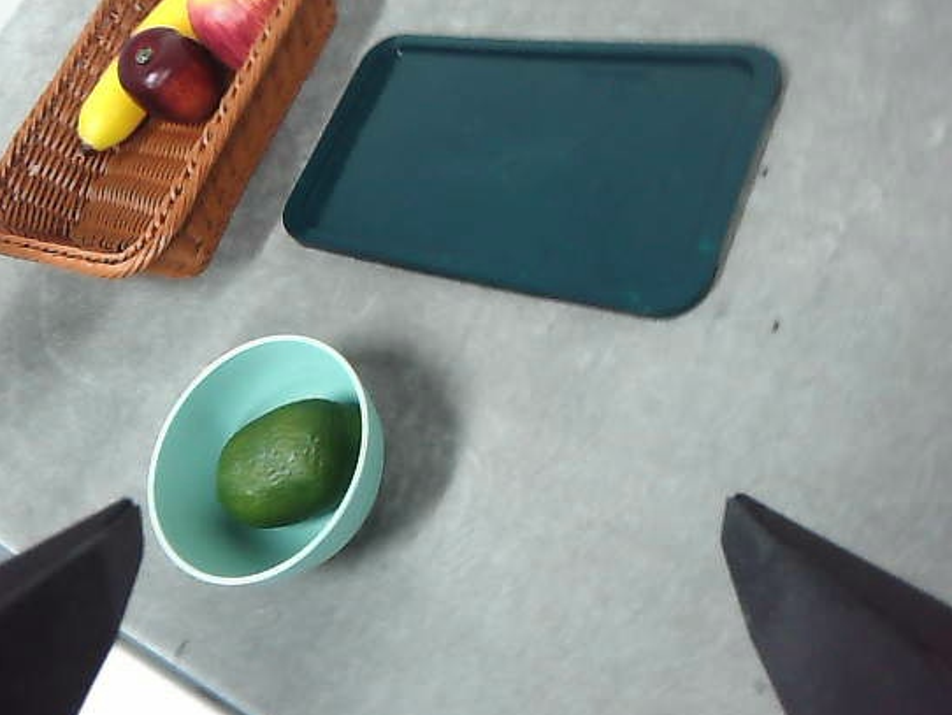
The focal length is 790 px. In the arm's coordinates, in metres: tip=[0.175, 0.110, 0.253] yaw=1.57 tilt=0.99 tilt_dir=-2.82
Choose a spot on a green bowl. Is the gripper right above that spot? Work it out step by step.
Green bowl: pixel (180, 510)
Spot straight below the gripper: (697, 696)
Error right in the picture ≈ -0.218 m
Error up in the picture ≈ 0.085 m
Picture right, in the arm's axes = (cos(yaw), sin(yaw)) = (cos(1.57), sin(1.57)) = (0.001, 1.000)
Picture up, in the arm's axes = (-sin(yaw), cos(yaw)) = (-1.000, 0.001)
Move = error right · picture right + error up · picture up = -0.218 · (0.001, 1.000) + 0.085 · (-1.000, 0.001) = (-0.085, -0.218) m
New position = tip + move = (0.175, 0.110) + (-0.085, -0.218) = (0.090, -0.108) m
Length of the move = √((-0.085)² + (-0.218)²) = 0.234 m
Lined up (within 0.02 m)? 0.234 ≥ 0.02, so no
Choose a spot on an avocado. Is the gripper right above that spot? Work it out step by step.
Avocado: pixel (287, 462)
Spot straight below the gripper: (697, 696)
Error right in the picture ≈ -0.160 m
Error up in the picture ≈ 0.100 m
Picture right, in the arm's axes = (cos(yaw), sin(yaw)) = (cos(1.57), sin(1.57)) = (0.001, 1.000)
Picture up, in the arm's axes = (-sin(yaw), cos(yaw)) = (-1.000, 0.001)
Move = error right · picture right + error up · picture up = -0.160 · (0.001, 1.000) + 0.100 · (-1.000, 0.001) = (-0.100, -0.160) m
New position = tip + move = (0.175, 0.110) + (-0.100, -0.160) = (0.075, -0.050) m
Length of the move = √((-0.100)² + (-0.160)²) = 0.189 m
Lined up (within 0.02 m)? 0.189 ≥ 0.02, so no
